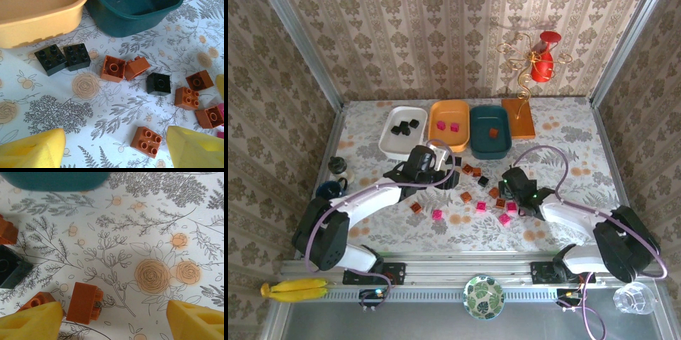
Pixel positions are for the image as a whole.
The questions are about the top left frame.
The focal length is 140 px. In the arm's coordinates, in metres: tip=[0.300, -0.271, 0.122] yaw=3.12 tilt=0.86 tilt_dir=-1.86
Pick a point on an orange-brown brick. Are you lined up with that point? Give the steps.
Orange-brown brick: pixel (147, 141)
Where the gripper would land, going straight down: (93, 135)
Gap right in the picture ~ 0.070 m
Gap up in the picture ~ -0.009 m
Picture right, in the arm's axes = (cos(yaw), sin(yaw)) = (cos(3.12), sin(3.12)) = (-1.000, 0.022)
Picture up, in the arm's axes = (-sin(yaw), cos(yaw)) = (-0.022, -1.000)
Move = gap right * picture right + gap up * picture up = 0.070 * (-1.000, 0.022) + (-0.009) * (-0.022, -1.000) = (-0.070, 0.011) m
New position = tip + move = (0.300, -0.271) + (-0.070, 0.011) = (0.230, -0.260) m
Length of the move = sqrt((-0.070)**2 + 0.011**2) = 0.071 m
Lined up (within 0.02 m)? 0.071 >= 0.02, so no
